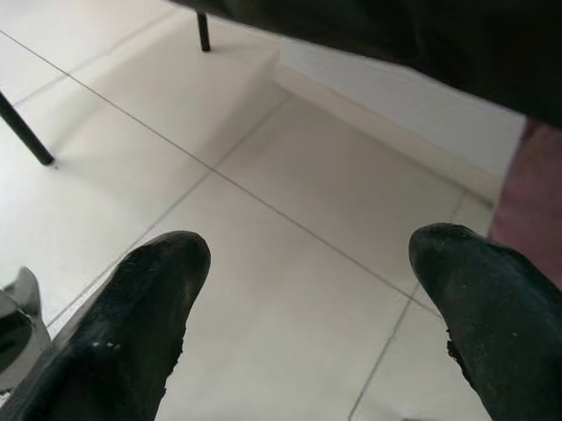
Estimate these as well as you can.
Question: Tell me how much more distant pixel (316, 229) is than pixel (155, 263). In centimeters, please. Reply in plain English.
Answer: by 76.2cm

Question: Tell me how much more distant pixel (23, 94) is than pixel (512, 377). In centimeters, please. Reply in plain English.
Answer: by 91.4cm

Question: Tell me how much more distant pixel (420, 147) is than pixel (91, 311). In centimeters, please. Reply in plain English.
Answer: by 82.9cm

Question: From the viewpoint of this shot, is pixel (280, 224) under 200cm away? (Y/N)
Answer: Y.

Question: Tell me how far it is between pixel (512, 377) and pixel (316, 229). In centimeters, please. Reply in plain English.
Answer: ~77.1cm

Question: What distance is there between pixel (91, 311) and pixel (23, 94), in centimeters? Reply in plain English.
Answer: approx 118.7cm

